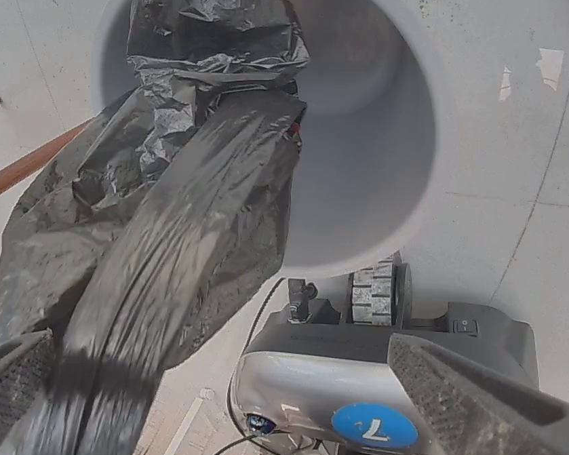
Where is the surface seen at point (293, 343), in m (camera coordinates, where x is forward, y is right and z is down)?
(0.427, 0.013, 0.140)

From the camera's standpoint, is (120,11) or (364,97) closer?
(120,11)

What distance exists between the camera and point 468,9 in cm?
29.6

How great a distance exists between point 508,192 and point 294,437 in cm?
50.9

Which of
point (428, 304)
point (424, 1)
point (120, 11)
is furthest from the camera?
point (428, 304)

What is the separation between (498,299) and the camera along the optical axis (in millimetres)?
541

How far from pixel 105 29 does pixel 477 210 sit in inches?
18.40

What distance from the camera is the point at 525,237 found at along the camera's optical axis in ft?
1.485

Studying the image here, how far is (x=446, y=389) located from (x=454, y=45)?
1.196 ft

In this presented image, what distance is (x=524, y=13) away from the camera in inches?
11.05

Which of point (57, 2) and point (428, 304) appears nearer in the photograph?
point (57, 2)

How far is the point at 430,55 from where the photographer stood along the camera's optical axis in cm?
13.8

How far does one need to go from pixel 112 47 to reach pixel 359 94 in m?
0.273

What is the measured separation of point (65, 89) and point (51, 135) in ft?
0.450

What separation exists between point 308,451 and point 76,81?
0.773 meters

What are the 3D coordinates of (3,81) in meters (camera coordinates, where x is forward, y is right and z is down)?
(0.530, -0.566, -0.283)

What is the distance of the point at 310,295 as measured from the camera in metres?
0.559

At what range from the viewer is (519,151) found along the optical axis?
1.244 feet

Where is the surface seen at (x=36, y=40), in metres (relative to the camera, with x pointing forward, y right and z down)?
(0.446, -0.416, -0.310)

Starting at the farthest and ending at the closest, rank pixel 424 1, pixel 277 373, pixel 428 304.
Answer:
pixel 428 304
pixel 277 373
pixel 424 1

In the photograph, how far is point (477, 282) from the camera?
0.529 m

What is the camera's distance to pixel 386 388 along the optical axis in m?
0.367

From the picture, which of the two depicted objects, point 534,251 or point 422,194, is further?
point 534,251
